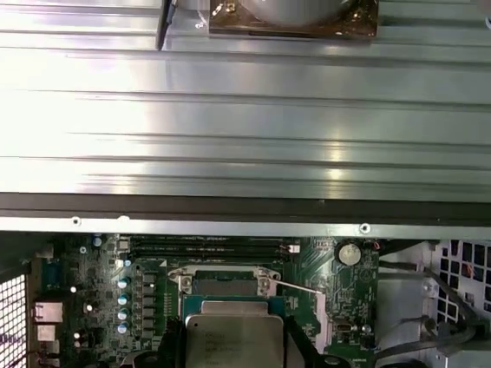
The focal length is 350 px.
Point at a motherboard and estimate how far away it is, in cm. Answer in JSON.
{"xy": [120, 285], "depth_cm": 30.7}
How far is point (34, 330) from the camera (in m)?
0.287
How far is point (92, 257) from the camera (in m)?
0.313
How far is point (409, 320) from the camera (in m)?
0.335
